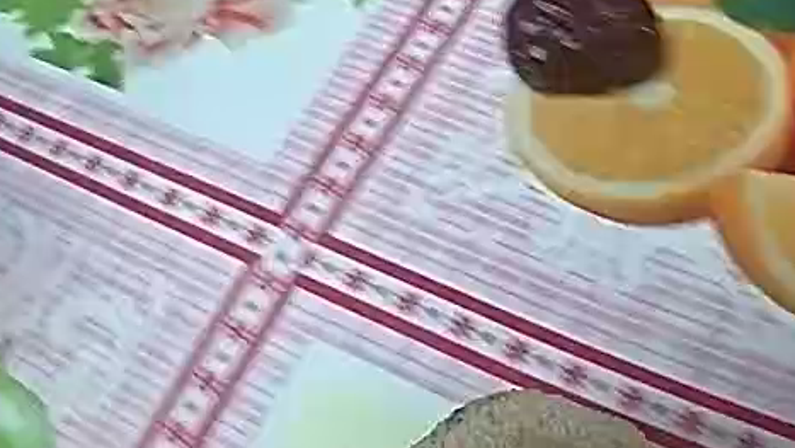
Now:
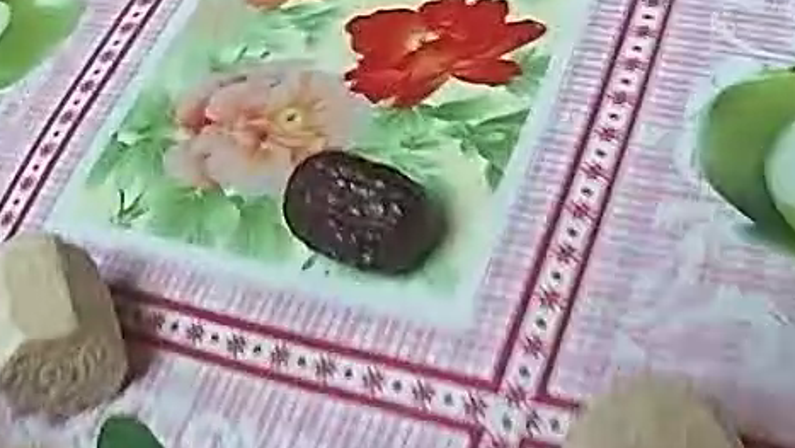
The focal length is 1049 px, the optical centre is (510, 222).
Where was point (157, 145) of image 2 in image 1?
out of view
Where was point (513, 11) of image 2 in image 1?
out of view
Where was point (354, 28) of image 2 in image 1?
out of view
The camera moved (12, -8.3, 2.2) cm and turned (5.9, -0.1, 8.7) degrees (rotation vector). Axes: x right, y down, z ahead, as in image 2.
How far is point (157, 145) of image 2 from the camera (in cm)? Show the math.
In image 1: out of view, so can't triangulate
Depth ≈ 21.6 cm
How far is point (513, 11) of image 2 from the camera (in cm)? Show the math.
In image 1: out of view, so can't triangulate
Depth ≈ 22.4 cm
